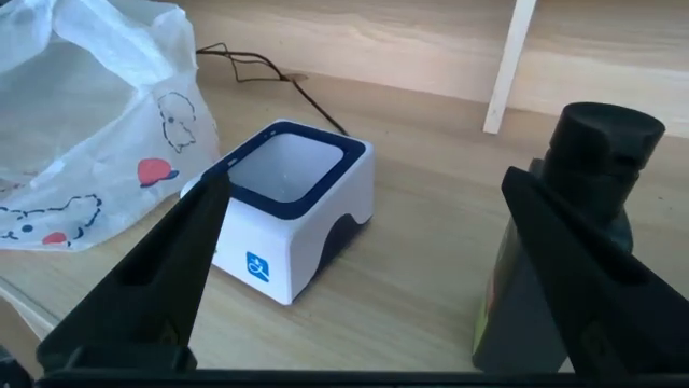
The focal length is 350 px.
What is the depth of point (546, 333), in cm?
16.2
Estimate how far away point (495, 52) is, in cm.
43.0
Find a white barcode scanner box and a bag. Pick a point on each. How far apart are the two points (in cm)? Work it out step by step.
White barcode scanner box: pixel (299, 167), depth: about 28.2 cm
Bag: pixel (109, 138), depth: about 28.9 cm
Gap across the image: about 16.0 cm
Depth gap = 28.9 - 28.2 = 0.7 cm
Distance = sqrt(gap across the image^2 + depth gap^2) = sqrt(16.0^2 + 0.7^2) = 16.0 cm
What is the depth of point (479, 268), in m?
0.261
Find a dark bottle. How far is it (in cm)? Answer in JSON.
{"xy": [606, 136], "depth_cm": 11.7}
